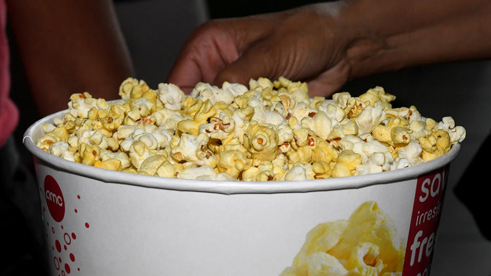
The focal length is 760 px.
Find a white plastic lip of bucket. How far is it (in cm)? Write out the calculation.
Location: (225, 186)
Edges: (28, 150), (449, 162)
Size in pixels = √((449 − 28)² + (162 − 150)²) = 421 px
Physical size ≈ 21.0 cm
Depth = focal length × physical size / size in pixels = 760 × 21.0 / 421 = 37.9 cm
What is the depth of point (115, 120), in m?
0.461
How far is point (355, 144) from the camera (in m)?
0.432
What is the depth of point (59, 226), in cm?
42.1
